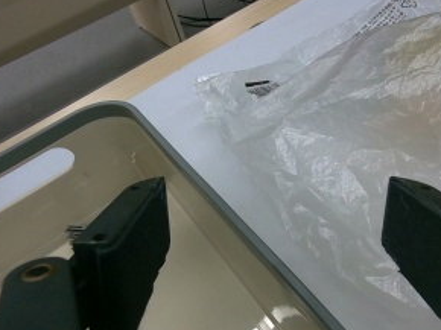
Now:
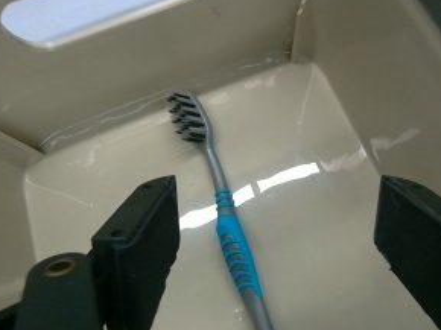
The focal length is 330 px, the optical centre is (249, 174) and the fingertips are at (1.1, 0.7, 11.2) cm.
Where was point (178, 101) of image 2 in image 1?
[71, 230]
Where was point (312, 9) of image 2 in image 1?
[141, 158]
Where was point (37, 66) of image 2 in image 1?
out of view
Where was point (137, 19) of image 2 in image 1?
[37, 190]
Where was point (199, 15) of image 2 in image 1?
[77, 179]
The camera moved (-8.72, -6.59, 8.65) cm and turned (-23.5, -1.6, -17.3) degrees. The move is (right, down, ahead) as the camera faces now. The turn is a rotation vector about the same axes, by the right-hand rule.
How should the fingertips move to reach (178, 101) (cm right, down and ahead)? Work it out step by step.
In image 1: (71, 230)
Lens distortion: small
Without the rotation = (71, 230) rotated by (23.5, 1.6, 17.3) degrees = (86, 38)
Parallax in x = 86 − 178 = -92 px
Pixels from centre = 86 − 249 = -163 px
Depth = (focal length × move right − pixels from centre × move ahead) ÷ parallax = (330 × (-8.72) − (-163) × 8.65) ÷ (-92) = (-2877.6 − (-1409.95)) ÷ (-92) = -1467.65 ÷ (-92) = 16.0 cm
Right of the camera = (x − centre x) × depth ÷ focal length = (178 − 249) × 16.0 ÷ 330 = -3.4 cm
Down from the camera = (y − centre y) × depth ÷ focal length = (101 − 174) × 16.0 ÷ 330 = -3.5 cm
Offset = (right, down, depth) − fingertips = (-3.4, -3.5, 16.0) − (1.1, 0.7, 11.2) = (-4.5, -4.2, 4.8) cm
Would closing now pinch that exact spot? no
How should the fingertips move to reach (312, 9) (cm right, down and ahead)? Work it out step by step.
In image 1: (141, 158)
Lens distortion: small
Without the rotation = (141, 158) rotated by (23.5, 1.6, 17.3) degrees = (170, -22)
Parallax in x = 170 − 312 = -142 px
Pixels from centre = 170 − 249 = -79 px
Depth = (focal length × move right − pixels from centre × move ahead) ÷ parallax = (330 × (-8.72) − (-79) × 8.65) ÷ (-142) = (-2877.6 − (-683.35)) ÷ (-142) = -2194.25 ÷ (-142) = 15.5 cm
Right of the camera = (x − centre x) × depth ÷ focal length = (312 − 249) × 15.5 ÷ 330 = 3.0 cm
Down from the camera = (y − centre y) × depth ÷ focal length = (9 − 174) × 15.5 ÷ 330 = -7.8 cm
Offset = (right, down, depth) − fingertips = (3.0, -7.8, 15.5) − (1.1, 0.7, 11.2) = (1.9, -8.5, 4.3) cm
Would closing now pinch that exact spot? no
